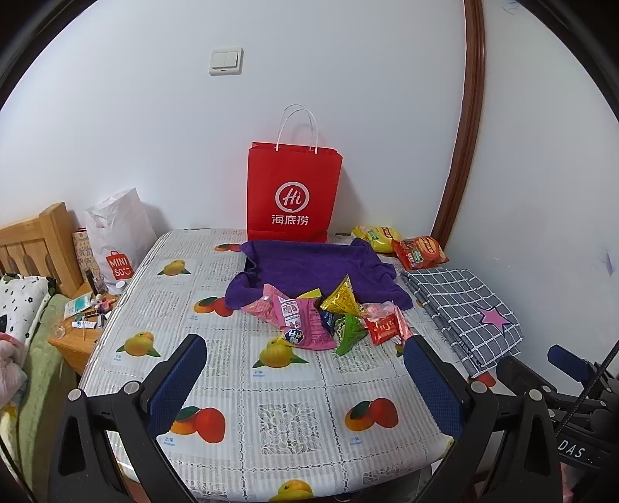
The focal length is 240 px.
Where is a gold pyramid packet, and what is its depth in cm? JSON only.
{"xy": [342, 300], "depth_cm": 40.4}
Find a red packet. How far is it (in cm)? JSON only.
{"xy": [383, 329], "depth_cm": 40.3}
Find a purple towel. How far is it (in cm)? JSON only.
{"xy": [310, 267], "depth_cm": 59.1}
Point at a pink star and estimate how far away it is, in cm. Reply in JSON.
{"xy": [495, 319], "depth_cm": 43.9}
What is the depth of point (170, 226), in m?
0.685
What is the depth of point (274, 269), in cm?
56.6
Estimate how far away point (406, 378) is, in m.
0.341
